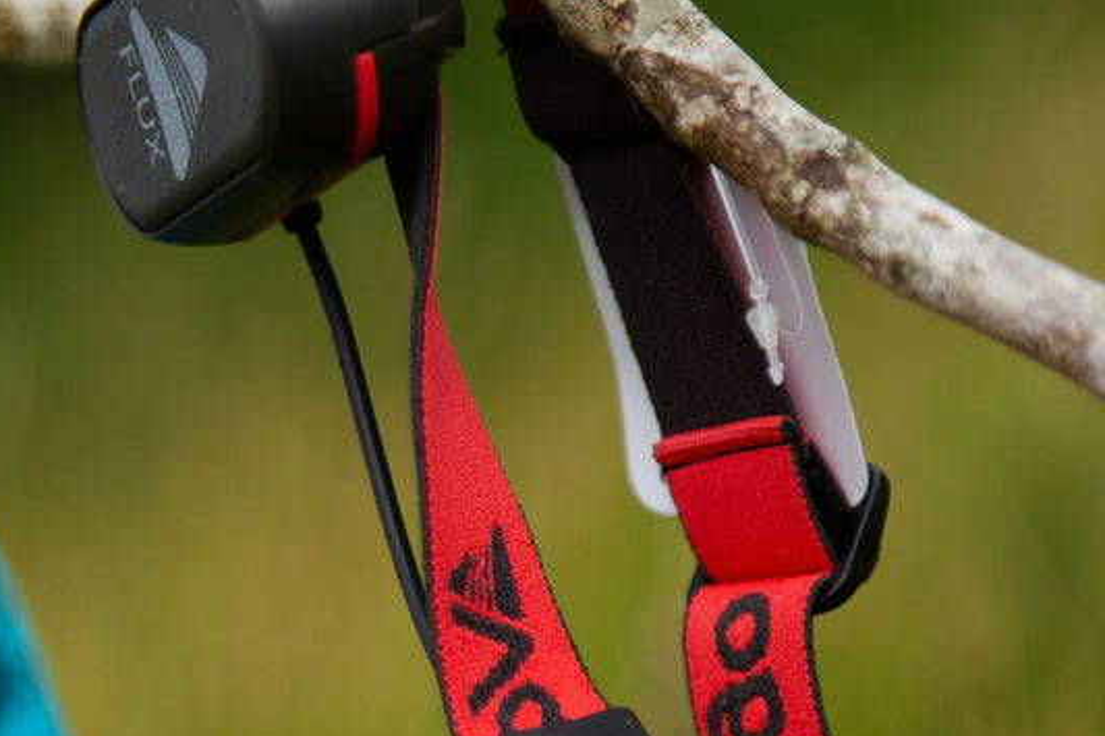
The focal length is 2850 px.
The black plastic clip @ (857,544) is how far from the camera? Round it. 48 centimeters
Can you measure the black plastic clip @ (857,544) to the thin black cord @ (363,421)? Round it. 9 centimeters
